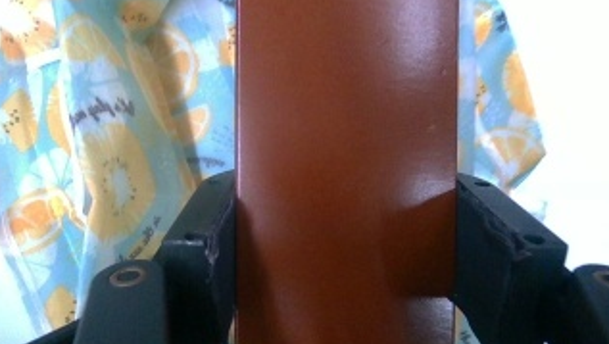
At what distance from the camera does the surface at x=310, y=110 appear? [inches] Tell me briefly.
Relative to the camera, the surface at x=310, y=110 sits at a depth of 3.6 in.
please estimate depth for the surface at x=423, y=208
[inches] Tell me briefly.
The z-distance from the camera to the surface at x=423, y=208 is 3.5 in.
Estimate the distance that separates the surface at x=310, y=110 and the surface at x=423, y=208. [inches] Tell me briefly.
The surface at x=310, y=110 and the surface at x=423, y=208 are 1.3 in apart.
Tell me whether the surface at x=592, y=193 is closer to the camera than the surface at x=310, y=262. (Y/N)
N
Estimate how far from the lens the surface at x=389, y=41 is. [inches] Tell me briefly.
The surface at x=389, y=41 sits 3.6 in from the camera.
